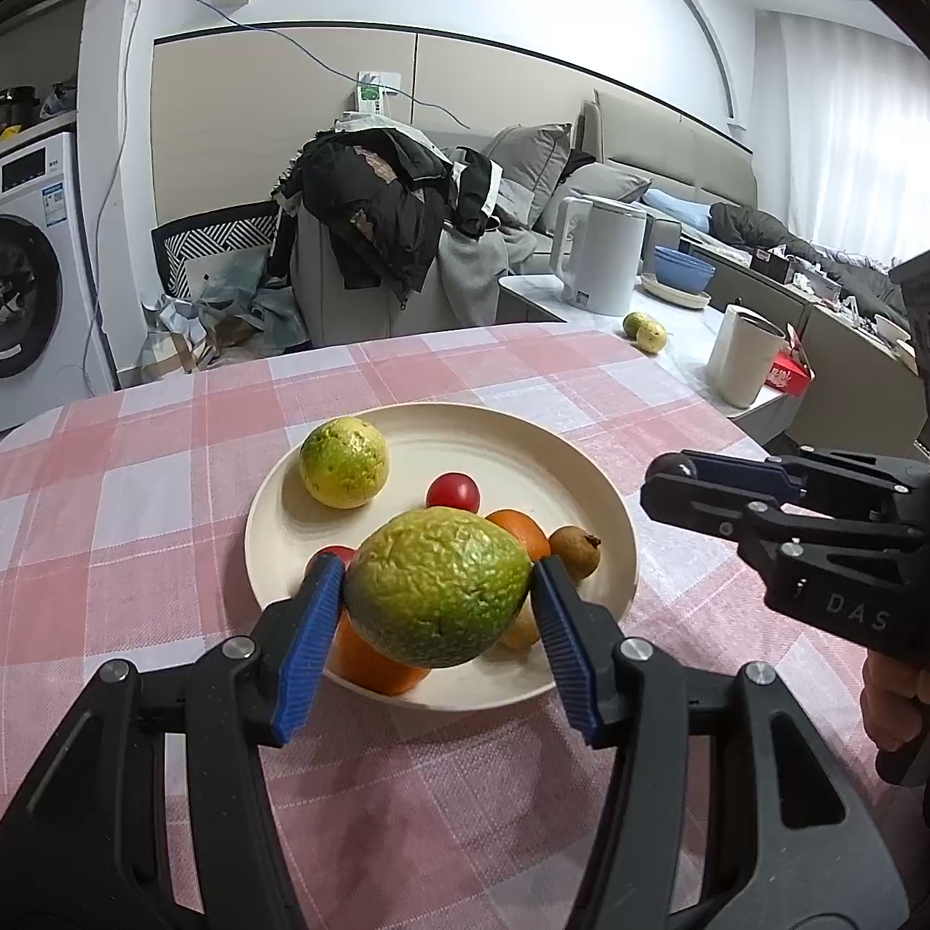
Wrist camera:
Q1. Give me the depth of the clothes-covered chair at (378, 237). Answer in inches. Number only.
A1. 35.5

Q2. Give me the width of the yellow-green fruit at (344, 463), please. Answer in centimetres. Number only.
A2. 4.9

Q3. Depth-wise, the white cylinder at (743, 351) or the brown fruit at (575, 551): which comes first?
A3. brown fruit

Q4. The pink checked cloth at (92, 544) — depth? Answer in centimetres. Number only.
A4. 20.5

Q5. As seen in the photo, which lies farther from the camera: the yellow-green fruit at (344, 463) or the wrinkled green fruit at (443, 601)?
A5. yellow-green fruit

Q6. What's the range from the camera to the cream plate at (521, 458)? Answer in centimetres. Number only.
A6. 28.0

